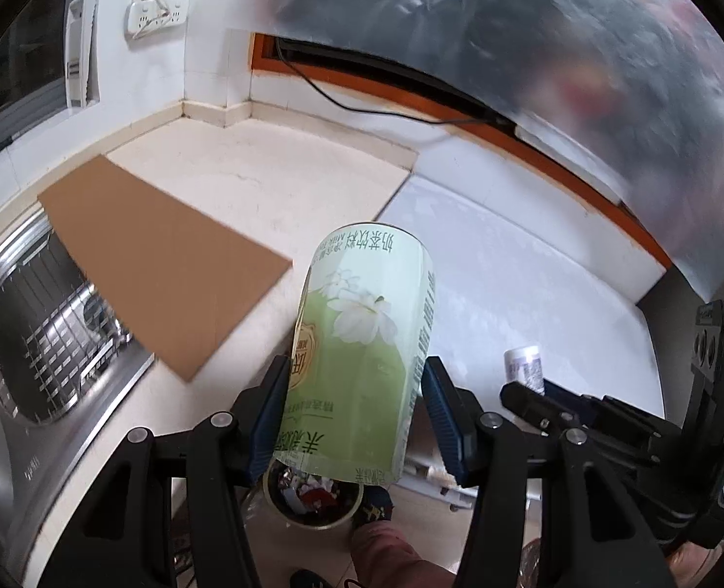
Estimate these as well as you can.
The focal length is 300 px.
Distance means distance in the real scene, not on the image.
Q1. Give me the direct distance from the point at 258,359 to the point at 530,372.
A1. 242 mm

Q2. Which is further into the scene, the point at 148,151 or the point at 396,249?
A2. The point at 148,151, it's more distant.

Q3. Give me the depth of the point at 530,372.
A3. Estimated at 182 mm.

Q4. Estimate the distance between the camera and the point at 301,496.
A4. Depth: 761 mm.

